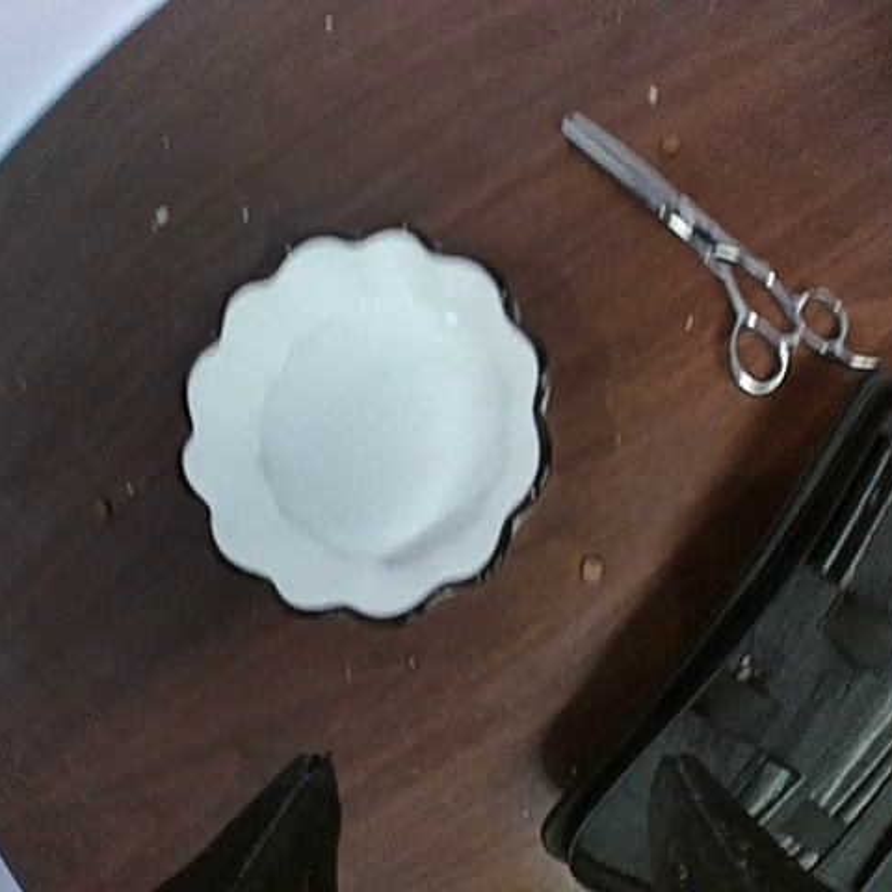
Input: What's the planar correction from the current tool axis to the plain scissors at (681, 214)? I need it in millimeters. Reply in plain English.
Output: Aligning the claw with the plain scissors at (681, 214) in the end effector's frame takes 78 millimeters to the right and 83 millimeters up.
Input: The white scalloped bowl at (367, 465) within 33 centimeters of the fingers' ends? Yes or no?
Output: Yes
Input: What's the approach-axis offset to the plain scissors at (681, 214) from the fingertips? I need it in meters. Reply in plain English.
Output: The forward offset of the plain scissors at (681, 214) from the gripper's fingertips along the gripper's pointing direction is 0.199 meters.
